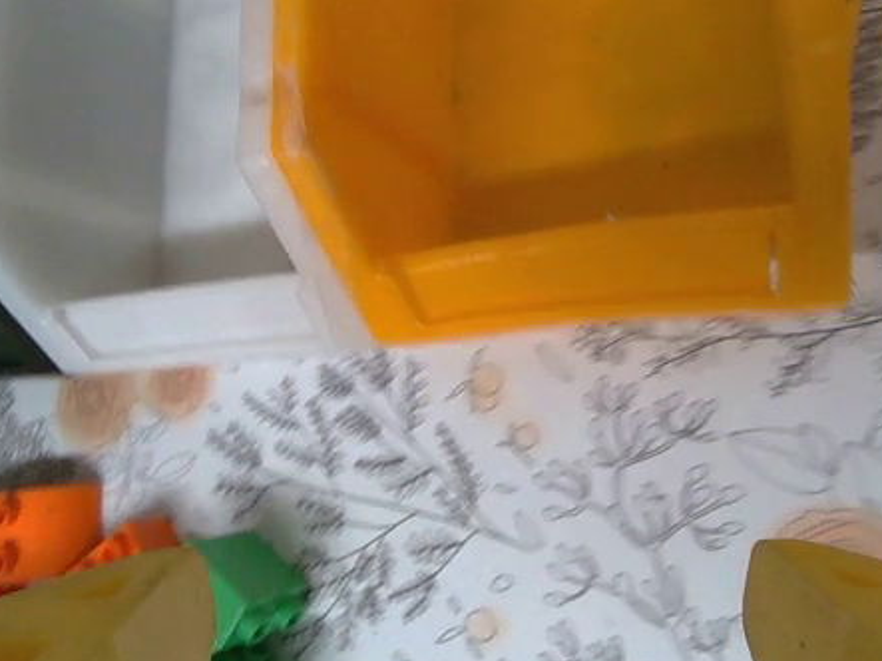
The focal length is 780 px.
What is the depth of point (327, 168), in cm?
19.3
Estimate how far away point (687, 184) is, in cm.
21.8
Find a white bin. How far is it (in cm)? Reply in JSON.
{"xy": [98, 204], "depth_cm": 27.1}
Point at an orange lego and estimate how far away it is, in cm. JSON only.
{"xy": [18, 534], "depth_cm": 27.3}
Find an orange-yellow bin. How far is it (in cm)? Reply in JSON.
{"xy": [568, 26], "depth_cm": 24.0}
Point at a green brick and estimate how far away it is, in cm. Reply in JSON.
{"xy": [257, 588], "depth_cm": 22.7}
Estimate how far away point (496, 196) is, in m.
0.241
